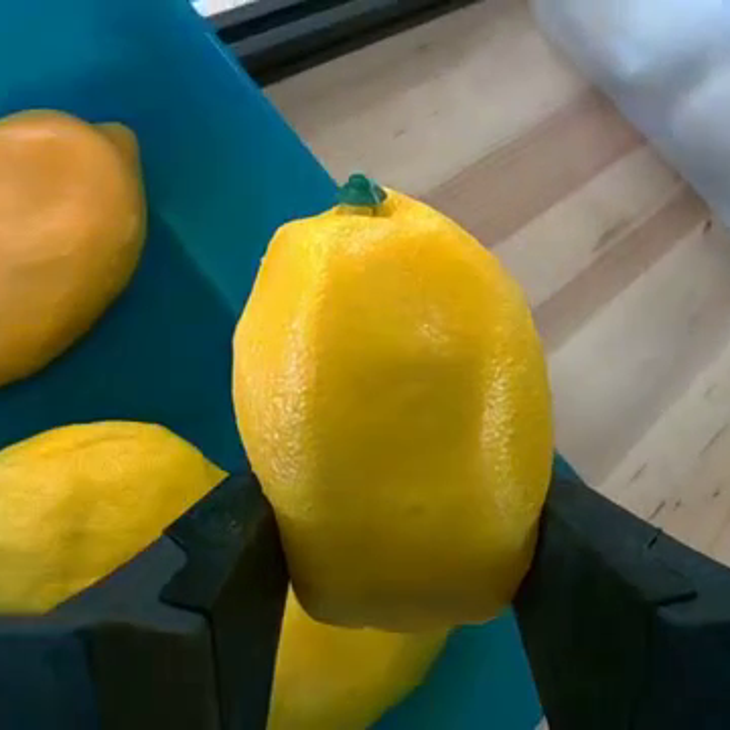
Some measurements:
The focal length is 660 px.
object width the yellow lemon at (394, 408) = 0.04 metres.
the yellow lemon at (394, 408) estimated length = 0.06 metres.
